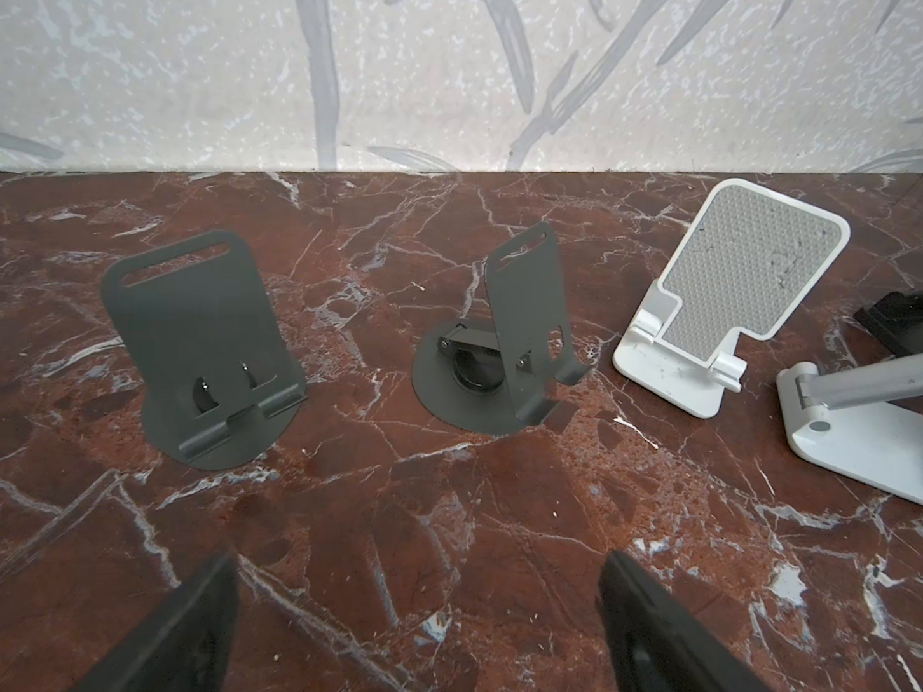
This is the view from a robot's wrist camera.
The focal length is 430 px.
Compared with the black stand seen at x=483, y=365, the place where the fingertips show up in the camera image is lower.
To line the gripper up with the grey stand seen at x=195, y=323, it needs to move 9.6cm left.
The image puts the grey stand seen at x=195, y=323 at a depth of 18.3cm.
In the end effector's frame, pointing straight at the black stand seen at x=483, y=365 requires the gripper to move down.
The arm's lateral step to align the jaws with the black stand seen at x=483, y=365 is 4.0cm right.
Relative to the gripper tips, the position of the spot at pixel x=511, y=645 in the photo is lower.
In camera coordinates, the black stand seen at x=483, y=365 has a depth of 26.5cm.
